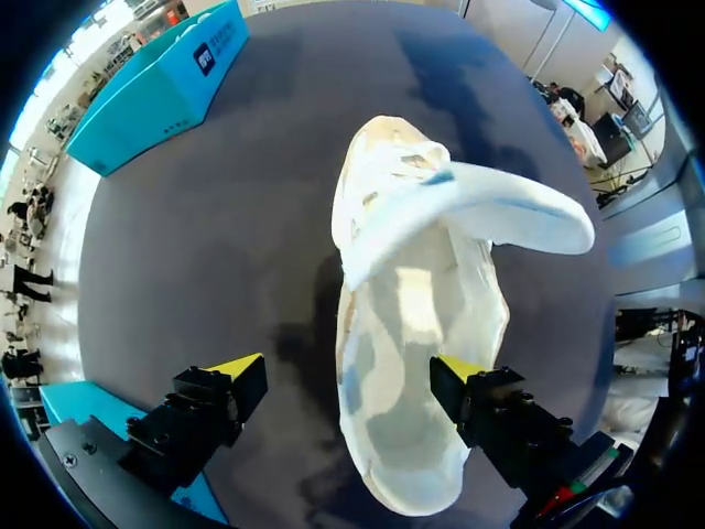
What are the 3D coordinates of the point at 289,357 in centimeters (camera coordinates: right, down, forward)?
(-5.4, 7.7, 19.1)

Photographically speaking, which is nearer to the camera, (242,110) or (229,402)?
(229,402)

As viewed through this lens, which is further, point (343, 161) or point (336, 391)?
point (343, 161)

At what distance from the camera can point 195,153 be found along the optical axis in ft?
0.764

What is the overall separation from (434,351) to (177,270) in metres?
0.269

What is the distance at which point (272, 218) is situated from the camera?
21.3cm

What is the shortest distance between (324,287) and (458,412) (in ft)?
0.496

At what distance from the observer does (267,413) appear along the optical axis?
7.11 inches

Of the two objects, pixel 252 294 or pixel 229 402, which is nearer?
pixel 229 402

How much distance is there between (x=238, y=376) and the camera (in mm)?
77

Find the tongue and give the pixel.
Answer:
(484, 209)

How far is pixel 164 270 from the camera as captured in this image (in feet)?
0.677

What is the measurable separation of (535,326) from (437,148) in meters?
0.211

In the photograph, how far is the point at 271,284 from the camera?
0.663ft

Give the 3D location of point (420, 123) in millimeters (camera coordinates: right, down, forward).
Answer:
(84, -175, 231)

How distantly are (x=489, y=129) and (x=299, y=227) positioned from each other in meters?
0.281

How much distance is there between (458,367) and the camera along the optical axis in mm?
83

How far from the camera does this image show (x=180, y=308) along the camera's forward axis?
199 mm
